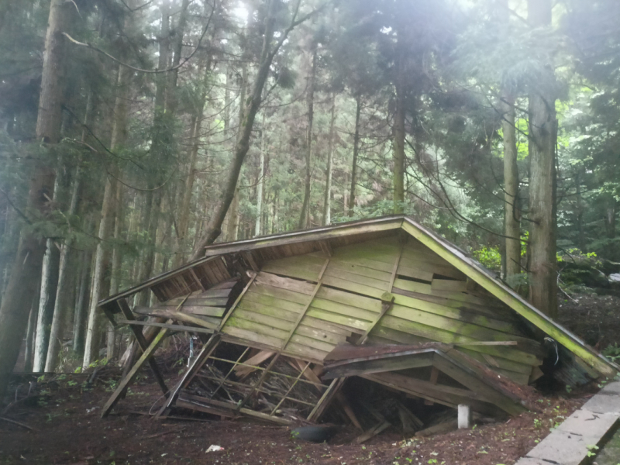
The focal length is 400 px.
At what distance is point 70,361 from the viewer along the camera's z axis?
15297mm

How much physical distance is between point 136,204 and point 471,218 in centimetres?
1832

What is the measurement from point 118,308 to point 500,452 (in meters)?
8.36

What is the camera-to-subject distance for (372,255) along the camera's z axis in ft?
24.8

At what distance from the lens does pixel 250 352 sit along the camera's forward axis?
8.88 m

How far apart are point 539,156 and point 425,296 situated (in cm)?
360

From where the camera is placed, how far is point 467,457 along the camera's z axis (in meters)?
4.02

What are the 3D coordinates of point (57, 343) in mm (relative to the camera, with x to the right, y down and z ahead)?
(-8319, 3668, 13227)

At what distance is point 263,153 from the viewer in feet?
79.1

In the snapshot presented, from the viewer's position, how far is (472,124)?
12727mm

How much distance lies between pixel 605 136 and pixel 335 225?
9946mm

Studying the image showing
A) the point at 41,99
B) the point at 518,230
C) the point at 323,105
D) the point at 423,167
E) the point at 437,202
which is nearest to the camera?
the point at 41,99

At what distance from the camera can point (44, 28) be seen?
1100 centimetres

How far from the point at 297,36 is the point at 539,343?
15623 millimetres

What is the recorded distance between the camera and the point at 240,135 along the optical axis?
11000mm

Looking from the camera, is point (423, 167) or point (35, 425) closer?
point (35, 425)

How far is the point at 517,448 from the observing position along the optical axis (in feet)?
13.1

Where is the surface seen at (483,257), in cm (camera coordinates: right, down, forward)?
(791, 115, 1831)

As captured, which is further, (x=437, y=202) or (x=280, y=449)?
(x=437, y=202)

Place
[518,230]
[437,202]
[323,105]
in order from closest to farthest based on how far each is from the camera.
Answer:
[518,230] < [437,202] < [323,105]

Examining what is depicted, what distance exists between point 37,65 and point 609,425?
13.1 m

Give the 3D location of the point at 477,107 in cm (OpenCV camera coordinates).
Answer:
(508, -381, 1220)

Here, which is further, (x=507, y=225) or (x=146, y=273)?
(x=146, y=273)
